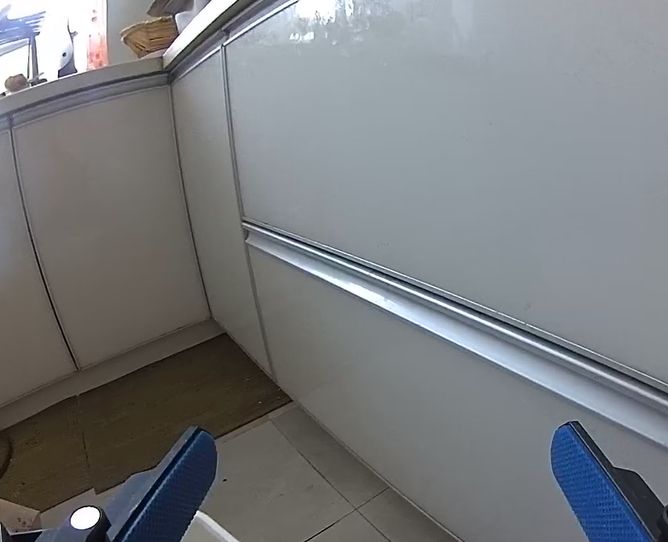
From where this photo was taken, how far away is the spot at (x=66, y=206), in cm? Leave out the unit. 78.9
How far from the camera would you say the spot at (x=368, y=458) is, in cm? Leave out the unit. 54.5
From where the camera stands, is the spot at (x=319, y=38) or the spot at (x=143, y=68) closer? spot at (x=319, y=38)
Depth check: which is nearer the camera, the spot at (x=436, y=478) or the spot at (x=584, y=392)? spot at (x=584, y=392)
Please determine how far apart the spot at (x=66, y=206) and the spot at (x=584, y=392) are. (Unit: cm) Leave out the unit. 99.0
